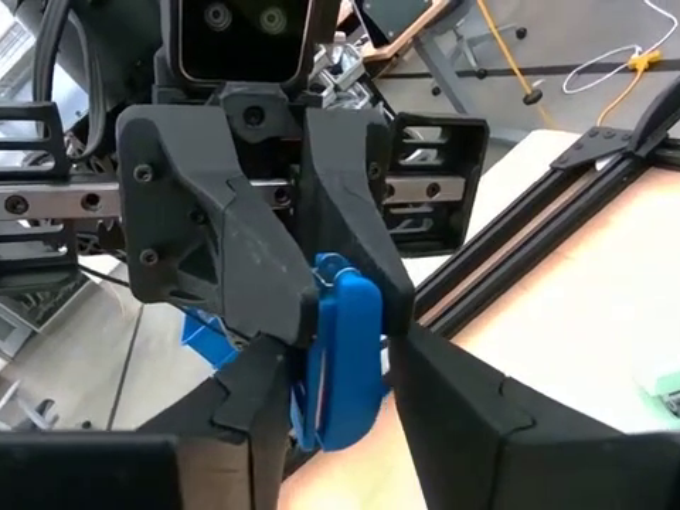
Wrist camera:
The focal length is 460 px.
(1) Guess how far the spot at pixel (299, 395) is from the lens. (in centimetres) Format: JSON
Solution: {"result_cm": 9.8}
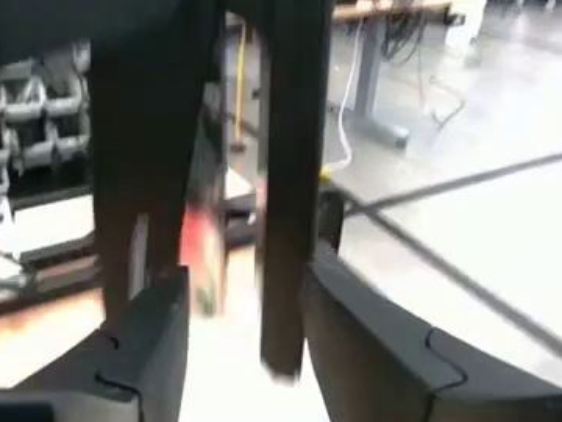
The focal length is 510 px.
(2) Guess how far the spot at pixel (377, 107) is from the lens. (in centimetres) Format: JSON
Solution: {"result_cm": 352.0}
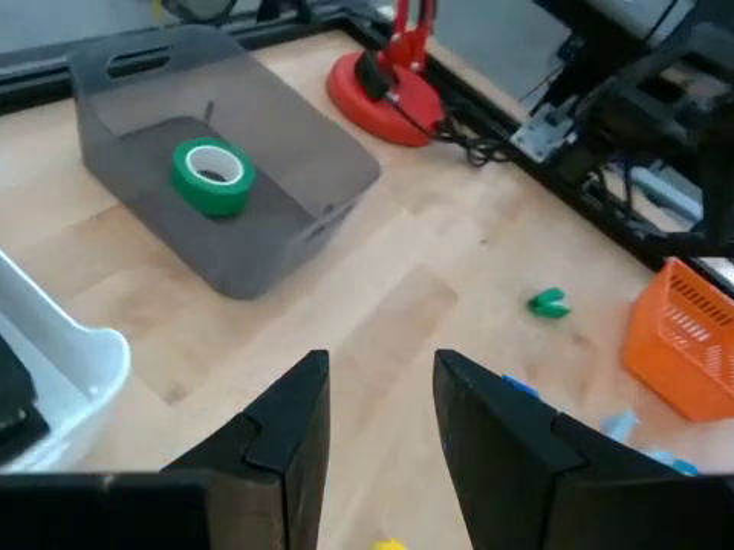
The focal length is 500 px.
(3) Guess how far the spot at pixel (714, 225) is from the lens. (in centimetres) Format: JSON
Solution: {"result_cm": 29.8}
